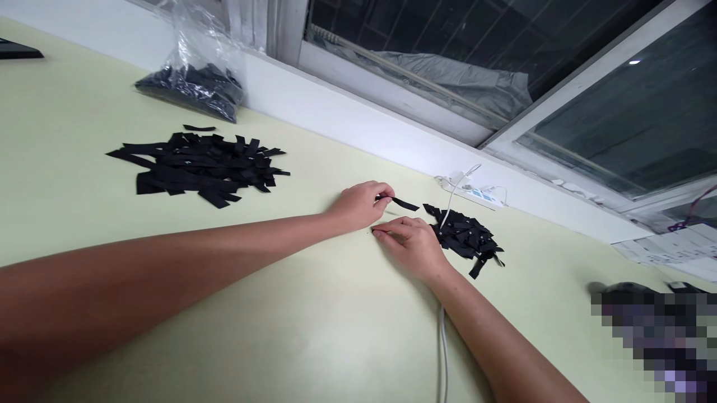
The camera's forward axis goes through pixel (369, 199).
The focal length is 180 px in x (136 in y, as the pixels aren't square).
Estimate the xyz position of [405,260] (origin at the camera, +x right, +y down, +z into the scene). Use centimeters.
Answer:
(5.2, 11.6, 25.7)

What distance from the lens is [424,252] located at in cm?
24.6

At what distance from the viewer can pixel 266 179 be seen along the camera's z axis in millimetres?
311

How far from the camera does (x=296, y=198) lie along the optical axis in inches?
12.07

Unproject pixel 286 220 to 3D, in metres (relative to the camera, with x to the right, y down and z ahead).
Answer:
(-0.093, 0.031, 0.203)

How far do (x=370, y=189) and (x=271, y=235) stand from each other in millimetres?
148

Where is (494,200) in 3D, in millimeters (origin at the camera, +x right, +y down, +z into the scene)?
(424, 3, 604)

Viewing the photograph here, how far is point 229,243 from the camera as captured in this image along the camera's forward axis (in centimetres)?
16.2

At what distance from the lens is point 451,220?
40.3 cm

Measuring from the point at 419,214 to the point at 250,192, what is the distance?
13.48 inches

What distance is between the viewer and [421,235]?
0.255m

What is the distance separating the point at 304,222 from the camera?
211 mm

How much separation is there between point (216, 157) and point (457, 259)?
48.5 centimetres

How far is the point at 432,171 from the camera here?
22.89 inches

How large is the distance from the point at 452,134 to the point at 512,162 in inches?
9.49

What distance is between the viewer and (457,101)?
64.1cm
